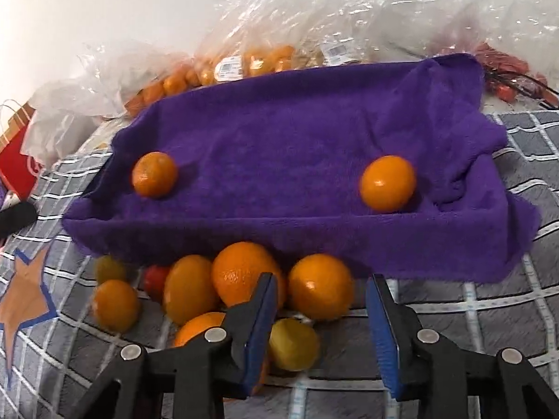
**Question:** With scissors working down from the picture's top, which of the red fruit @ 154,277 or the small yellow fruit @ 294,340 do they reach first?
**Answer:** The red fruit

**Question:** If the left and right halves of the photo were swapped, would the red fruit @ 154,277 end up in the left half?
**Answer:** No

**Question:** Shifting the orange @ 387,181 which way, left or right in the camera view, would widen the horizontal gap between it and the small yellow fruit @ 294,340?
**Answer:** Right

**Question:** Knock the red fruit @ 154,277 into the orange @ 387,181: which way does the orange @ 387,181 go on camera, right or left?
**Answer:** Right

